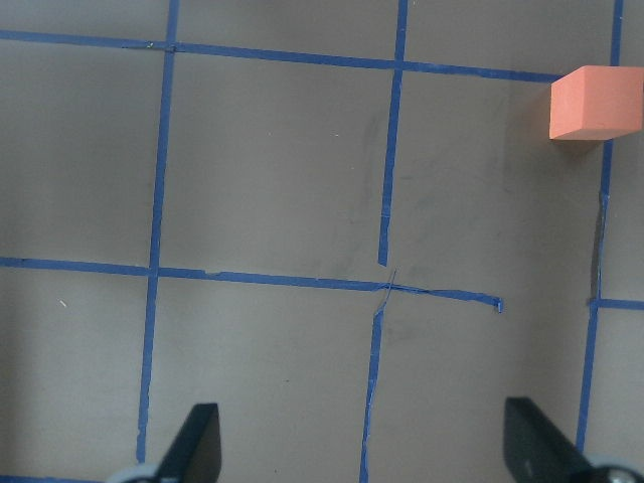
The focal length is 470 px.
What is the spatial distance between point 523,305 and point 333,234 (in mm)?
223

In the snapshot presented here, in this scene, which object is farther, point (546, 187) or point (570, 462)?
point (546, 187)

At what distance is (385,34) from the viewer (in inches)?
19.52

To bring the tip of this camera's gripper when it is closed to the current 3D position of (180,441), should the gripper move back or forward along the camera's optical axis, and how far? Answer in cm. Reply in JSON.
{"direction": "back", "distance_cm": 3.9}

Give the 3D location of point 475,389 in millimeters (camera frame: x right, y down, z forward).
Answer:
(168, 162, 515)

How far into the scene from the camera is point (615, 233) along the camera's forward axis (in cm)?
51.2

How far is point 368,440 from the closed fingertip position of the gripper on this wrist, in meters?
0.39

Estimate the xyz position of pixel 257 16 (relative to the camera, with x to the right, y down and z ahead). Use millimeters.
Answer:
(-70, -239, 491)

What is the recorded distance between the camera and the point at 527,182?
507 mm

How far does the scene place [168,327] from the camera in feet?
1.65

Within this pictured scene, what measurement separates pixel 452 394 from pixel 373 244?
7.41 inches

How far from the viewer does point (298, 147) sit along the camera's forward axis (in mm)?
498

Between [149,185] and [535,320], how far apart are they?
443mm

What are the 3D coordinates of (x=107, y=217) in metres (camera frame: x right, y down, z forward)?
(-0.229, -0.027, 0.496)

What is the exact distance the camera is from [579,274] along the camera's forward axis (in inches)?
20.19

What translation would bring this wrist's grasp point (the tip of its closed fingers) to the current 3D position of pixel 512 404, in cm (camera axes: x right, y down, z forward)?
(4.5, -0.9, -2.0)

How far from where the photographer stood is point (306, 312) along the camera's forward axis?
506mm

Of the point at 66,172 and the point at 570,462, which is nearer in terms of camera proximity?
the point at 570,462

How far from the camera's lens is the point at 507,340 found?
51.4 cm

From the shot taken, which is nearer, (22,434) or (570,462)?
(570,462)

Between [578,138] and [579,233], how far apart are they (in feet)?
0.34

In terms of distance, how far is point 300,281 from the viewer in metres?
0.50

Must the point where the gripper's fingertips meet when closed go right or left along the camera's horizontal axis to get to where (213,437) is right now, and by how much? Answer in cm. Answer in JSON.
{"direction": "left", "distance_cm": 4.5}

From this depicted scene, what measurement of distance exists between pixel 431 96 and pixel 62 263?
1.415ft

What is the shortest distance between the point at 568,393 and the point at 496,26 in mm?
409
